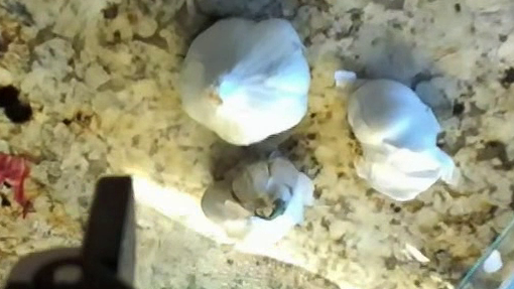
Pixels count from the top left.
Does the red scrap have to move left or right to be centred horizontally in the picture?
A) right
B) left
A
Would the garlic bulb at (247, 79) be too wide to fit between fingers spread 10 cm apart?
A) No
B) Yes
A
Direction check: does moving the garlic bulb to the red scrap mean going left or right in the image?
A) left
B) right
A
Take the garlic bulb as the reference point: in the frame, is the red scrap up or down from it?
A) up
B) down
B
